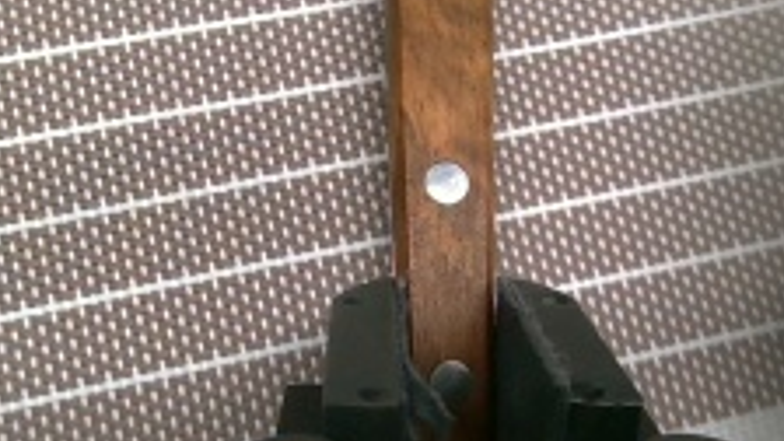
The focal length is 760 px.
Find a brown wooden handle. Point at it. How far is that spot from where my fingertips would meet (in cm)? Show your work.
Where the fingertips would meet: pixel (439, 349), depth ≈ 11.2 cm
Brown wooden handle: pixel (435, 253), depth ≈ 10.1 cm
Ahead = object depth − fingertip depth = 10.1 − 11.2 = -1.1 cm
Right of the fingertips ≈ -0.1 cm
Down from the fingertips ≈ -1.3 cm
Distance = √(ahead² + right² + down²) = √((-1.1)² + (-0.1)² + (-1.3)²) = 1.7 cm
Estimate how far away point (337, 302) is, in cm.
9.5
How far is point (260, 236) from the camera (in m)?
0.117
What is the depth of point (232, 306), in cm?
11.5
